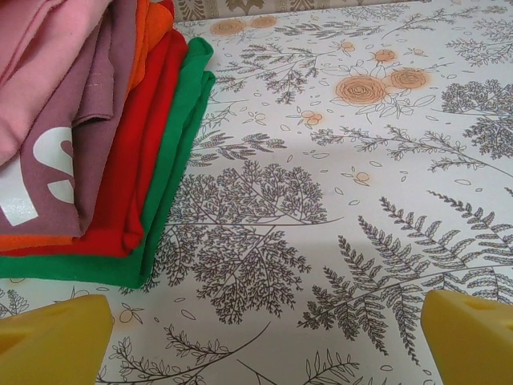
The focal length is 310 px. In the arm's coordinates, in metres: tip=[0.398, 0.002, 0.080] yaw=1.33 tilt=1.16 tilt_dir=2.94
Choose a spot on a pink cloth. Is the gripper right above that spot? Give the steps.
Pink cloth: pixel (52, 51)
Spot straight below the gripper: (278, 357)
Error right in the picture ≈ -0.086 m
Error up in the picture ≈ 0.097 m
Picture right, in the arm's axes = (cos(yaw), sin(yaw)) = (cos(1.33), sin(1.33)) = (0.238, 0.971)
Picture up, in the arm's axes = (-sin(yaw), cos(yaw)) = (-0.971, 0.238)
Move = error right × picture right + error up × picture up = -0.086 × (0.238, 0.971) + 0.097 × (-0.971, 0.238) = (-0.115, -0.060) m
New position = tip + move = (0.398, 0.002) + (-0.115, -0.060) = (0.283, -0.058) m
Distance to move = √((-0.115)² + (-0.060)²) = 0.130 m
Lined up (within 0.02 m)? 0.130 ≥ 0.02, so no
